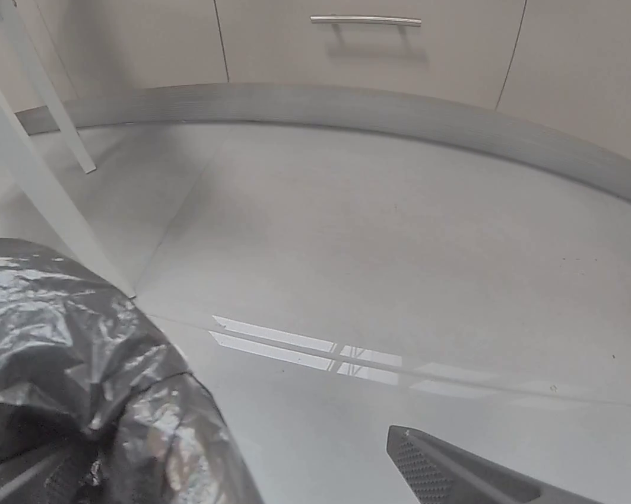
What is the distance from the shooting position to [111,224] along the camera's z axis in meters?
0.43

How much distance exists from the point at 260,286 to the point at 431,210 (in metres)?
0.28

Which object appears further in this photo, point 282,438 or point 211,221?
point 211,221

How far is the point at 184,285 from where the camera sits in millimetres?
362

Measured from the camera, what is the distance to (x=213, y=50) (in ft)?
1.51

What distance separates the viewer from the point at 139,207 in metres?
0.45

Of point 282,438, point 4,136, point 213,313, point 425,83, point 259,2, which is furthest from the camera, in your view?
point 425,83

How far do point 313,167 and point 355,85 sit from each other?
0.15m

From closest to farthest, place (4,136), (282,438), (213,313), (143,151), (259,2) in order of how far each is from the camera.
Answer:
(4,136) → (282,438) → (213,313) → (259,2) → (143,151)

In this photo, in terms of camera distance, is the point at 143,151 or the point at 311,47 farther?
the point at 143,151

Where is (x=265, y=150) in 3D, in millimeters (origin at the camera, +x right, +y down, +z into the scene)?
(-87, -190, 560)

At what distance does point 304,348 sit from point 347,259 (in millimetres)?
133

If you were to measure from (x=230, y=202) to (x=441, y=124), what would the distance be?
0.42 metres

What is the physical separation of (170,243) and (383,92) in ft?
1.36

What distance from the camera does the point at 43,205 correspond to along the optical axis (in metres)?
0.21

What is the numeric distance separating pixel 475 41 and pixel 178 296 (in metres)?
0.55

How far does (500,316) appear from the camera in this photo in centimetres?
36.4

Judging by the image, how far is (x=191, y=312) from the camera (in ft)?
1.11

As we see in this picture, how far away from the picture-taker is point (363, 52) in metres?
0.44

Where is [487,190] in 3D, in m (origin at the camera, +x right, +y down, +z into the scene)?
(0.300, -0.108, 0.520)

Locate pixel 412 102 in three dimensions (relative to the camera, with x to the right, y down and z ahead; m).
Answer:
(0.183, -0.268, 0.541)

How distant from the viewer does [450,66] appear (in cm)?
43.6

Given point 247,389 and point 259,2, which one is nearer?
point 247,389
